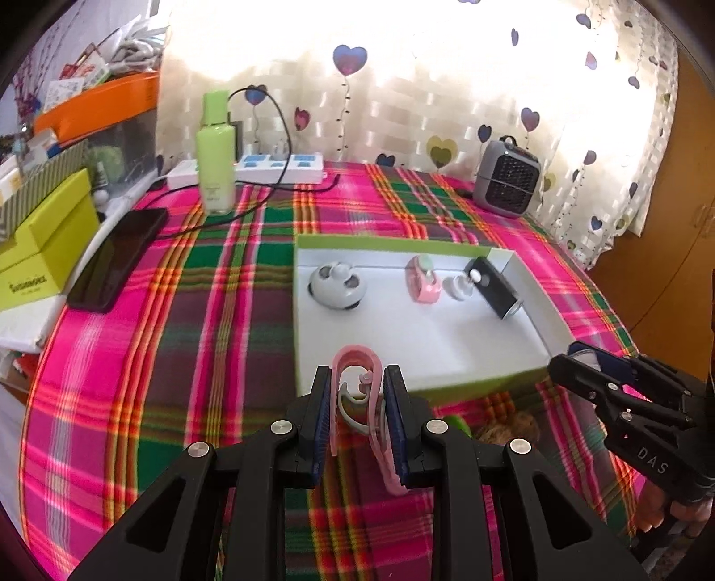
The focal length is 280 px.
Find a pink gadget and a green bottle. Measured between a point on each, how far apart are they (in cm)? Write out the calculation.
Pink gadget: at (423, 283), depth ≈ 22.8 cm
Green bottle: at (217, 136), depth ≈ 22.5 cm
Gap across the image ≈ 26.0 cm
Depth gap = 22.8 − 22.5 = 0.3 cm
Straight-line distance = √(gap across the image² + depth gap²) = √(26.0² + 0.3²) = 26.0 cm
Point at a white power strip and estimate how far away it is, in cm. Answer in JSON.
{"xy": [254, 168], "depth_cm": 34.8}
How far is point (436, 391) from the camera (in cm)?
14.8
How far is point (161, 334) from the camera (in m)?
0.17
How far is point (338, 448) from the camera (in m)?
0.15
